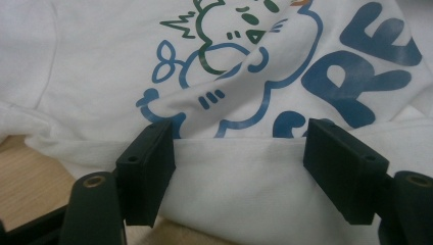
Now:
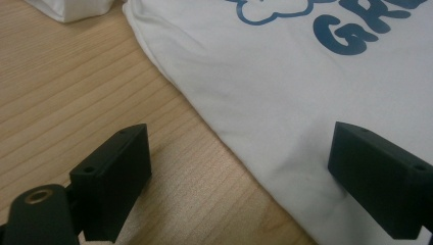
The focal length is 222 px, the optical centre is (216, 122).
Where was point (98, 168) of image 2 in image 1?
on the gripper
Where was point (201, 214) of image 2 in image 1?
out of view
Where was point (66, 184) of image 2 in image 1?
on the gripper
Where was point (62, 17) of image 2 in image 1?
out of view
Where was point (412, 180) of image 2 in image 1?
on the gripper
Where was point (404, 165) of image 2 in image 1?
on the gripper
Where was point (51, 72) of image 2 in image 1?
out of view
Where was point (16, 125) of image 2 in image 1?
out of view
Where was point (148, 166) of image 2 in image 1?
on the gripper
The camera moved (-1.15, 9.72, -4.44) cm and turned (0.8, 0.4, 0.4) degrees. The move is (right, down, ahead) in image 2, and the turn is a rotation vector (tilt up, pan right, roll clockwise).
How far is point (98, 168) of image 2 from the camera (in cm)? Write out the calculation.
In image 1: it moves with the camera, so can't triangulate
Depth by eye ~ 6.0 cm
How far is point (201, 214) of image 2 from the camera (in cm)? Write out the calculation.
In image 1: out of view, so can't triangulate
Depth by eye ~ 9.2 cm
